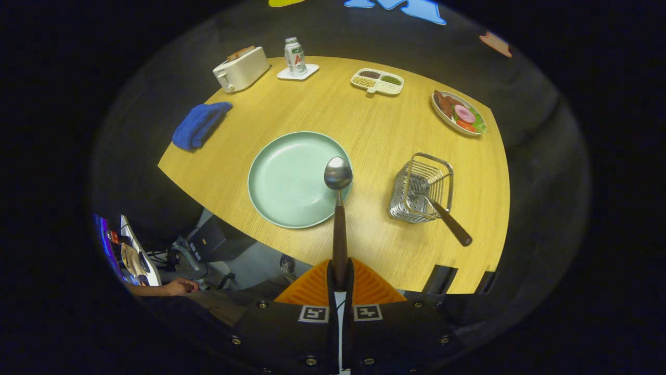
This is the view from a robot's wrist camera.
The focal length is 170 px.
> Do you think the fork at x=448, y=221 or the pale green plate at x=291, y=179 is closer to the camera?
The fork is in front.
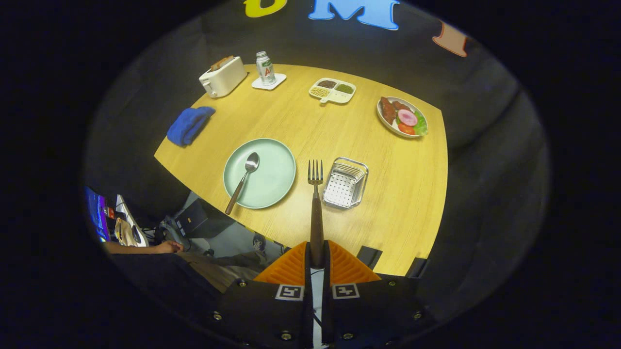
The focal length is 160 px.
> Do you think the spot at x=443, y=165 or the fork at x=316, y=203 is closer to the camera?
The fork at x=316, y=203 is in front.
